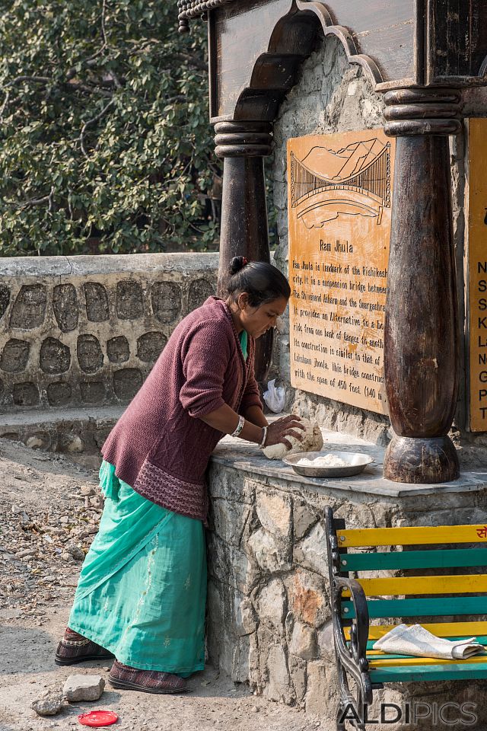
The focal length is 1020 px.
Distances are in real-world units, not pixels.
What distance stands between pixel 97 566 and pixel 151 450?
0.56m

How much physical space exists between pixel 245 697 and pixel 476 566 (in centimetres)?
105

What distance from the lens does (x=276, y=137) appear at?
497 centimetres

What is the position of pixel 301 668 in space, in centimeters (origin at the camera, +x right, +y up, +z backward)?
(21, -109, -369)

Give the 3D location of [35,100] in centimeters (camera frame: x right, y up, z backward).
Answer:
(-226, 288, -1106)

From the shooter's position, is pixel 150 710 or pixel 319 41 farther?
pixel 319 41

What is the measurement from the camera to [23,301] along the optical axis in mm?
6695

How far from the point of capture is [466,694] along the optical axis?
343 cm

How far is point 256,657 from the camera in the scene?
151 inches

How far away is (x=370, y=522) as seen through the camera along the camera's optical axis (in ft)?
11.3

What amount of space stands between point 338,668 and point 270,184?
758 centimetres

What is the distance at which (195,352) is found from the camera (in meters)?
3.67

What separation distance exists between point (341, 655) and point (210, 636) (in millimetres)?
1108

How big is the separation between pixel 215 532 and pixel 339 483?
71 cm

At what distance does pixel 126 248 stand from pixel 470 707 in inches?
289

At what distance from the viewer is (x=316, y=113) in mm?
4578

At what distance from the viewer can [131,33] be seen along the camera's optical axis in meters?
10.6

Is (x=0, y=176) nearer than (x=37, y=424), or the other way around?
(x=37, y=424)

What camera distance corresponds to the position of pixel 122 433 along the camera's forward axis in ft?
12.9

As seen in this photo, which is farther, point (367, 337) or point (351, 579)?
point (367, 337)

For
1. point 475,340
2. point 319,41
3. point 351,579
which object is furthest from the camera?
point 319,41

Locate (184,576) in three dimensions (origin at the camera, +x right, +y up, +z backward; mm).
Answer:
(-223, -800, -3859)

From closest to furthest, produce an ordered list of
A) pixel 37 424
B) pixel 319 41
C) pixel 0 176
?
pixel 319 41 < pixel 37 424 < pixel 0 176
